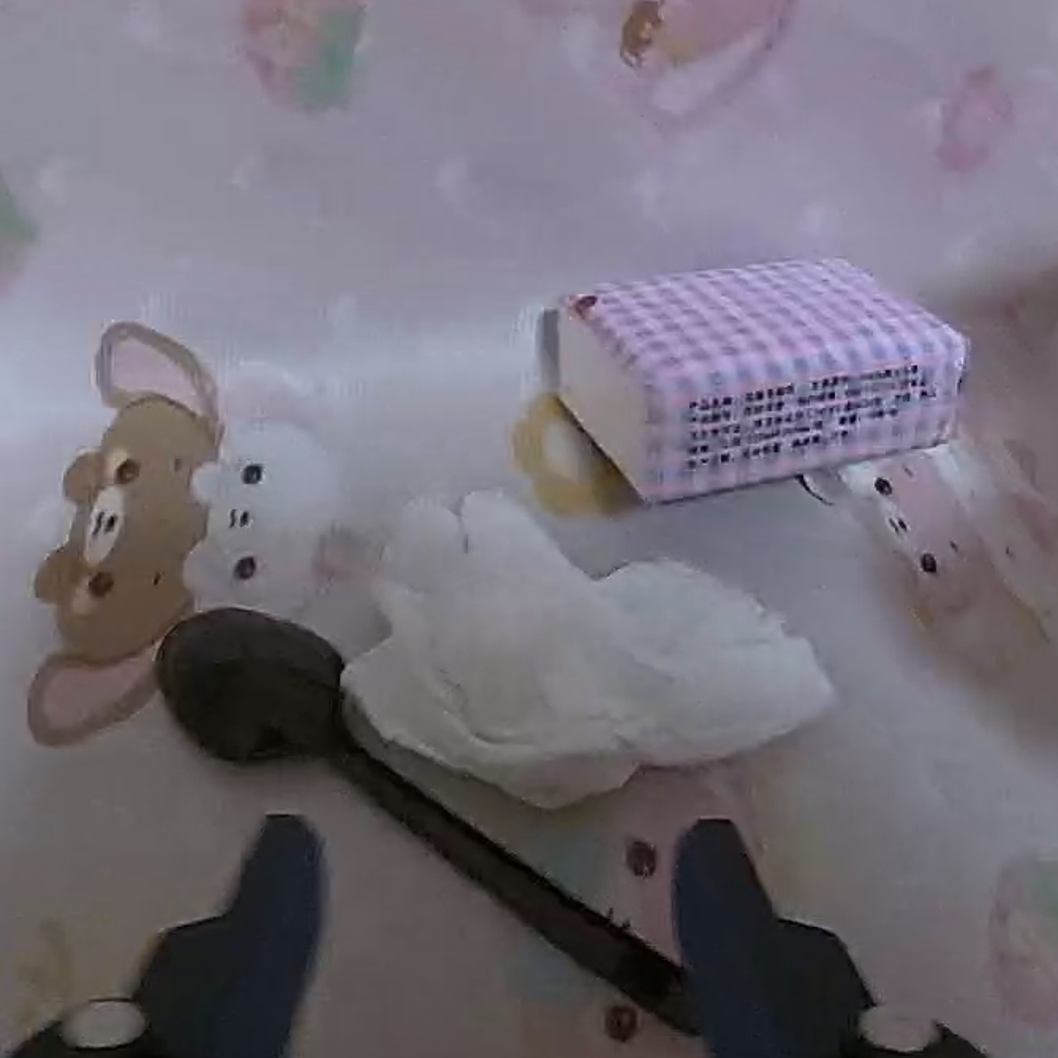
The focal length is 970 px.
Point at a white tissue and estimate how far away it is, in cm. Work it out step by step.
Position in the image: (524, 672)
Opposite edges: (376, 594), (762, 744)
Apparent span = sqrt((762 - 376)^2 + (744 - 594)^2) = 414 px
Real span: about 7.3 cm
Depth = focal length * real span / apparent span = 970 * 7.3 / 414 = 17.1 cm
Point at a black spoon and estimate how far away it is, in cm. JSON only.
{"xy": [252, 687], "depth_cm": 16.6}
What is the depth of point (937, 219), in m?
0.205
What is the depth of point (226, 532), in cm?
19.0
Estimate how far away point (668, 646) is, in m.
0.167
